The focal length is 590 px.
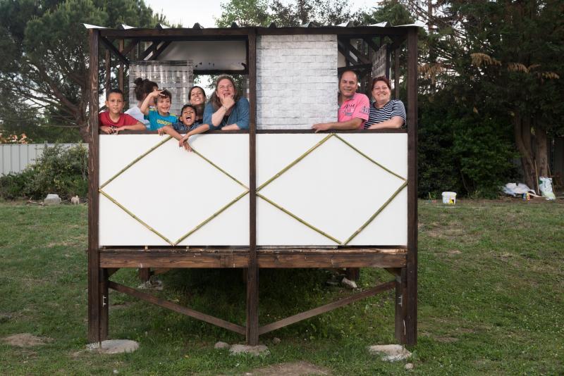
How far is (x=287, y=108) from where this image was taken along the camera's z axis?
6059 millimetres

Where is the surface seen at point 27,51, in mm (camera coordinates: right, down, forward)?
(-9328, -5032, 21703)

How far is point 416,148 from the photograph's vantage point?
595 cm

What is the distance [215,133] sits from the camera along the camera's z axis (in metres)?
5.94

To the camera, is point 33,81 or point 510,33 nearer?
point 510,33

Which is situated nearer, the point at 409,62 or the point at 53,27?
the point at 409,62

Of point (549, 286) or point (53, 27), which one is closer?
point (549, 286)

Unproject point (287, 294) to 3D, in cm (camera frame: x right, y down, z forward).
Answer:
(8, 155, 861)

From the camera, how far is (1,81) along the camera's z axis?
2239 cm

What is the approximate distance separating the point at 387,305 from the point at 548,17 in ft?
34.4

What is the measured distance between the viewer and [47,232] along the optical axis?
1259cm

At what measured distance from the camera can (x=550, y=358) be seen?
6098 millimetres

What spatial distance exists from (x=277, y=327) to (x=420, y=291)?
3.65 meters

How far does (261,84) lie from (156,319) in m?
3.41

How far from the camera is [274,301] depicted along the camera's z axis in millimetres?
8328

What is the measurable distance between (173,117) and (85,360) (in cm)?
273

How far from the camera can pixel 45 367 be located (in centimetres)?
567

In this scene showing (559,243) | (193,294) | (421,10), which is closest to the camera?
(193,294)

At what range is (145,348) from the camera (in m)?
6.22

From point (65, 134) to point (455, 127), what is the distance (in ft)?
62.7

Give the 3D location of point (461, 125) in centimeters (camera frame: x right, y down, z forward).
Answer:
(527, -183, 1736)

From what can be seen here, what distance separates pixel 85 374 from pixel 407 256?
3.30 metres

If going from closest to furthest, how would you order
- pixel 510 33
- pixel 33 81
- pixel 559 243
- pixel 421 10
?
pixel 559 243
pixel 510 33
pixel 421 10
pixel 33 81
